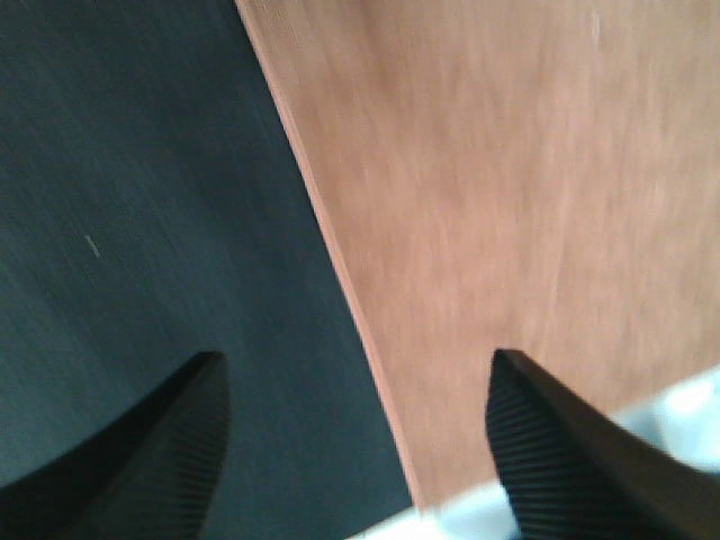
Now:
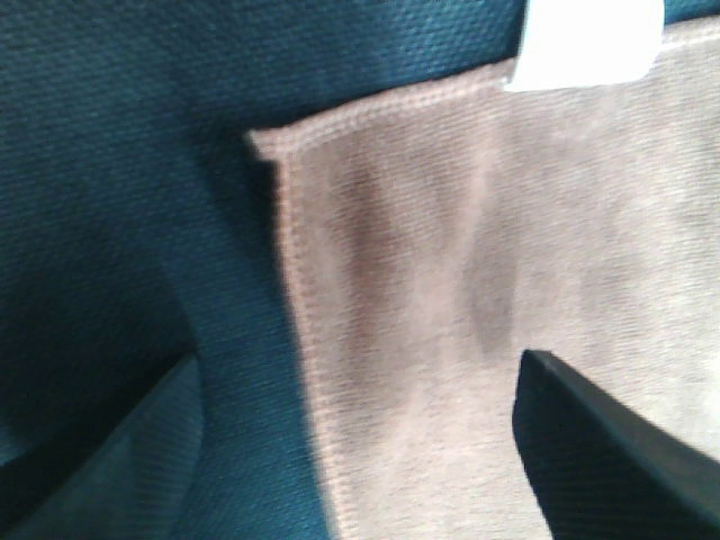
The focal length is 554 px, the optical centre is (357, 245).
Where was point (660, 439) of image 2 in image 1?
on the gripper
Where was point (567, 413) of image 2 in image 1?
on the gripper
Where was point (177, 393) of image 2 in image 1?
on the gripper
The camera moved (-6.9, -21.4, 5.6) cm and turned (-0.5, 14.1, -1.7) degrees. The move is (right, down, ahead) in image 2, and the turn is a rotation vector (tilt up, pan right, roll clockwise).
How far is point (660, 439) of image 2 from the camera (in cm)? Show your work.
In image 1: it moves with the camera, so can't triangulate
Depth by eye ≈ 8.4 cm
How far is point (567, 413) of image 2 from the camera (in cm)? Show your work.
In image 1: it moves with the camera, so can't triangulate
Depth by eye ≈ 9.7 cm
